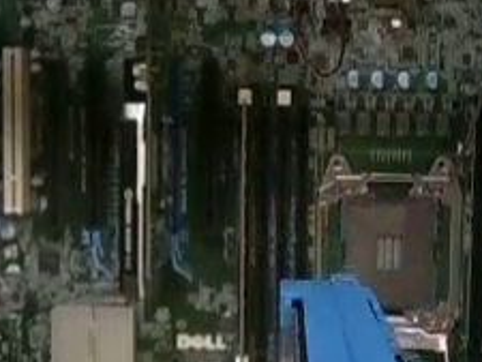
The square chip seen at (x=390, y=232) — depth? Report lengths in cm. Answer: 45.6 cm
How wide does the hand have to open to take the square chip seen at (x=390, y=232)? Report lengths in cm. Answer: 4.7 cm
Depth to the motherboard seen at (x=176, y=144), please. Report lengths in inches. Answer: 17.8 in
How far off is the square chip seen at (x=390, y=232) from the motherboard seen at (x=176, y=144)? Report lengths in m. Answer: 0.124 m
